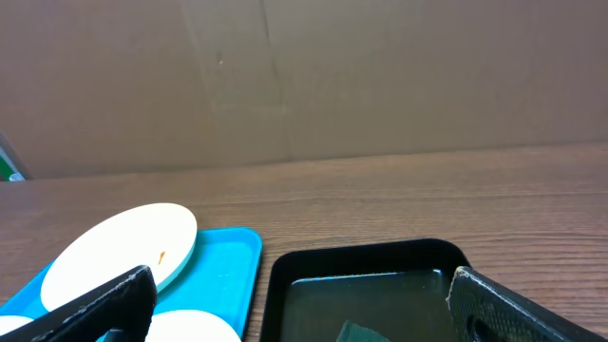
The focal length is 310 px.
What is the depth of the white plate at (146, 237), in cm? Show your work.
Physical size ≈ 18.5 cm
Edges: (51, 265), (194, 240)
Apparent size = √((194 - 51)² + (265 - 240)²) = 145 px
Distance from the camera = focal length · physical size / apparent size = 310 · 18.5 / 145 = 39.6 cm
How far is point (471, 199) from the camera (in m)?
0.44
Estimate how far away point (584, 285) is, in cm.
28.8
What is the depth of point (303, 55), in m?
0.56
